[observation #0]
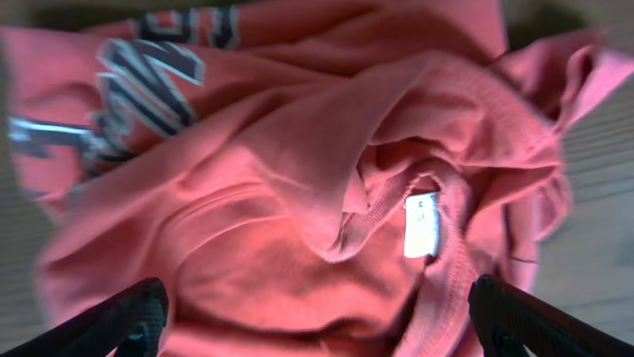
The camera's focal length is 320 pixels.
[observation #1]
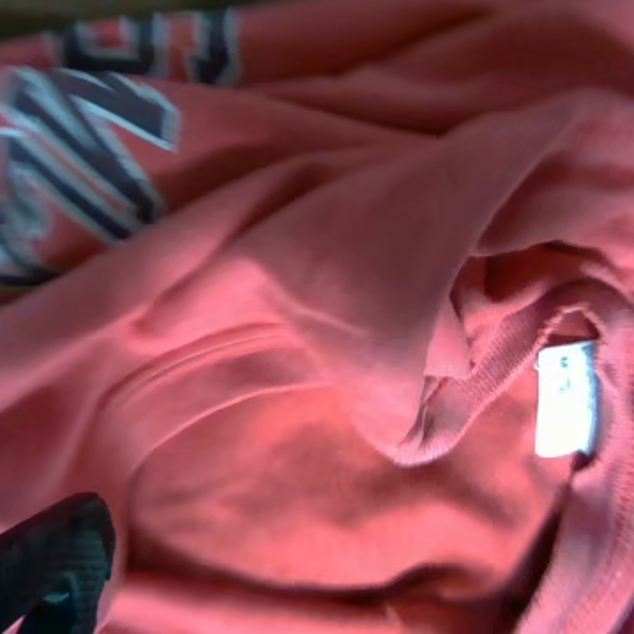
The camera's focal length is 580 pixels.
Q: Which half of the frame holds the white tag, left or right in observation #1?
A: Right
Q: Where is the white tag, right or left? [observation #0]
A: Right
